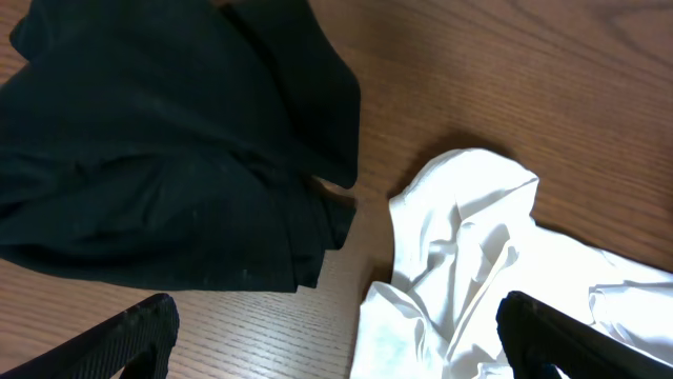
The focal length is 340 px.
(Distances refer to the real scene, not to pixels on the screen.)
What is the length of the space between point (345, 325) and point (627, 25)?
0.41 meters

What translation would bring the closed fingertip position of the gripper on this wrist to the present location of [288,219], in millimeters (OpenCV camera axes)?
(-40, -10, 183)

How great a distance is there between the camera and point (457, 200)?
1.005ft

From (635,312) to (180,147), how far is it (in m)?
0.43

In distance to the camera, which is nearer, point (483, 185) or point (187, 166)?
point (187, 166)

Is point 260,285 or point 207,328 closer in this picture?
point 260,285

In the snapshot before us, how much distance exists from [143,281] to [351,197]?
18.5cm

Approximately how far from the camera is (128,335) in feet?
0.24

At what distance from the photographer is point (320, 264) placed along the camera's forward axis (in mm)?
300

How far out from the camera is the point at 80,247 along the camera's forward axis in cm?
27.4

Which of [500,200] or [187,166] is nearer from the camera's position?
[187,166]

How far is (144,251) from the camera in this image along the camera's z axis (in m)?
0.28

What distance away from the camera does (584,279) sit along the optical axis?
315 millimetres

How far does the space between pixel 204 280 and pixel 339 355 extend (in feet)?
0.44

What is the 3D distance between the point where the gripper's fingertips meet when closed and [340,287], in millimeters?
217

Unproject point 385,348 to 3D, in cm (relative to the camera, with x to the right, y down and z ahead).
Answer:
(4.0, 13.6, 29.1)

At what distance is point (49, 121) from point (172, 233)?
0.11 meters

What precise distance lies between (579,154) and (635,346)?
18.6 centimetres

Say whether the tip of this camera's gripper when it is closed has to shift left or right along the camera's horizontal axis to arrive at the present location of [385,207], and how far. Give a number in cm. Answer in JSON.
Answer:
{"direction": "right", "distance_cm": 4.3}

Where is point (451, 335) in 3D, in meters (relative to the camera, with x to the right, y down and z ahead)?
(0.102, 0.131, 0.308)

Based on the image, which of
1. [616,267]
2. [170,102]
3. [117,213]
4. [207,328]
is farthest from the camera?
[616,267]

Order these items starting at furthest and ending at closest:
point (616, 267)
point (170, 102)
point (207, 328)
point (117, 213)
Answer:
1. point (616, 267)
2. point (207, 328)
3. point (117, 213)
4. point (170, 102)

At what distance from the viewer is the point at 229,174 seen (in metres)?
0.26

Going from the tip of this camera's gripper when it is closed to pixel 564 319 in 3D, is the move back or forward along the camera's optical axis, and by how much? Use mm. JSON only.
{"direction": "back", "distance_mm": 22}

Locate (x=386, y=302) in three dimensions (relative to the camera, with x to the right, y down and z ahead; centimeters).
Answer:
(4.0, 9.6, 29.0)

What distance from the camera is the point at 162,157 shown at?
262 millimetres

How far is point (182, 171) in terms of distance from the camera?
10.30 inches
